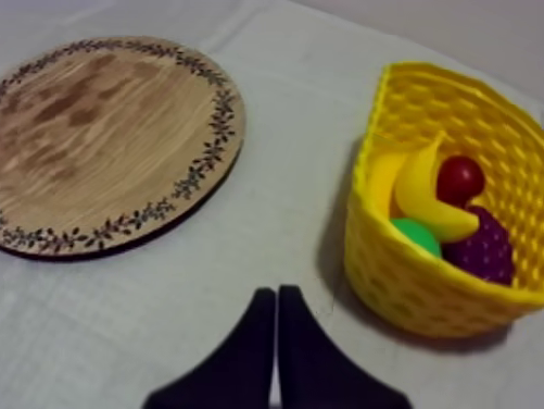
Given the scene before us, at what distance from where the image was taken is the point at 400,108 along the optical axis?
0.363 meters

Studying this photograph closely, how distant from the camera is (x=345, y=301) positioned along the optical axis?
30.3 centimetres

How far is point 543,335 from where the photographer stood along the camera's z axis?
0.300 metres

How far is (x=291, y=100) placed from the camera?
438mm

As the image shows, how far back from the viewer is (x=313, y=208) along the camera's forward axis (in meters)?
0.353

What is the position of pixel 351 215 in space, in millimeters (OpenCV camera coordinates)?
(49, 7, 260)

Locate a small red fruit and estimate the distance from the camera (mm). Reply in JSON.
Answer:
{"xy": [458, 177], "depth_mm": 355}

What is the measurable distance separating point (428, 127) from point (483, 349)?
0.210m

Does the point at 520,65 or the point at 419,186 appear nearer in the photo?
the point at 419,186

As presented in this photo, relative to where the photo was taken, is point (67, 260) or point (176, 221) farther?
point (176, 221)

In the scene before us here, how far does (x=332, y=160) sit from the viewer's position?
392 millimetres

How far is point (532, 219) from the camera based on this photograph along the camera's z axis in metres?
0.309

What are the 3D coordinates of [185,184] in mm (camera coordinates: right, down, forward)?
(-70, -16, 336)

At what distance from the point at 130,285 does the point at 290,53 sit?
343mm

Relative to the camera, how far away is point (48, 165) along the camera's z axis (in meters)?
0.341

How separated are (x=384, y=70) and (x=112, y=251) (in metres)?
0.252

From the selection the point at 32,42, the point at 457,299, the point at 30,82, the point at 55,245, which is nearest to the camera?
the point at 457,299

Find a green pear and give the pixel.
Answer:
(413, 234)

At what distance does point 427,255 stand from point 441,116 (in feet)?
0.676
